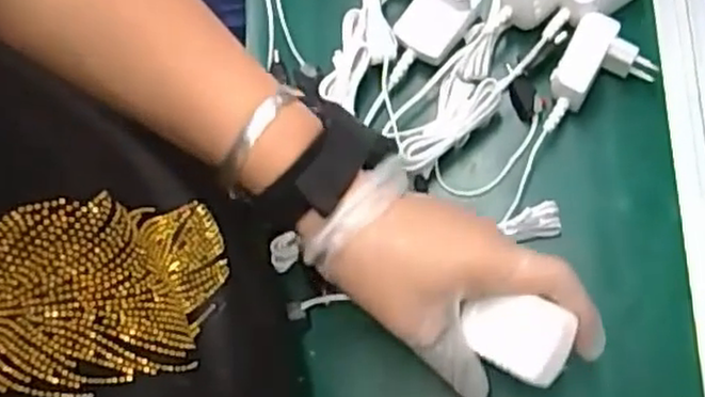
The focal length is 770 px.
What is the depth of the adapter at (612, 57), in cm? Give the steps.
Edge pixels: (558, 100), (628, 41)
Actual size ≈ 6.1 cm
Size in pixels = √((628 - 558)² + (100 - 41)²) = 92 px
Depth = focal length × actual size / size in pixels = 770 × 6.1 / 92 = 51.1 cm
